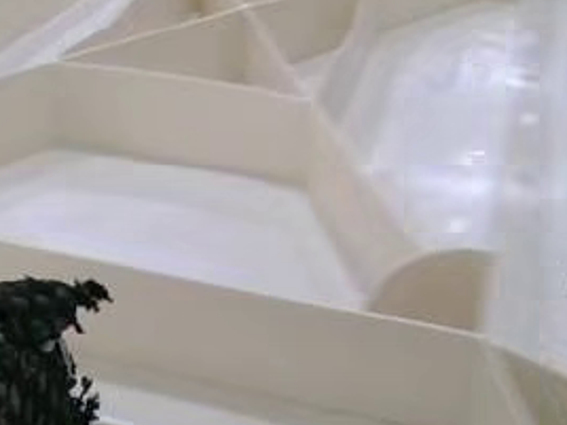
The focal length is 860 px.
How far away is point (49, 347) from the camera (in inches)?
3.42

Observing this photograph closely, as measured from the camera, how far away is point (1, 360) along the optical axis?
0.079m

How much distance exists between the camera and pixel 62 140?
25.2 centimetres

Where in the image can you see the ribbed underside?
(229, 142)

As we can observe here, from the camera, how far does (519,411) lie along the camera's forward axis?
149 mm

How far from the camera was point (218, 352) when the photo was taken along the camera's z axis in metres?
0.166

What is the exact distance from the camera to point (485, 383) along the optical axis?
152 millimetres

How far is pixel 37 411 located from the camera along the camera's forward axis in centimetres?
8.2
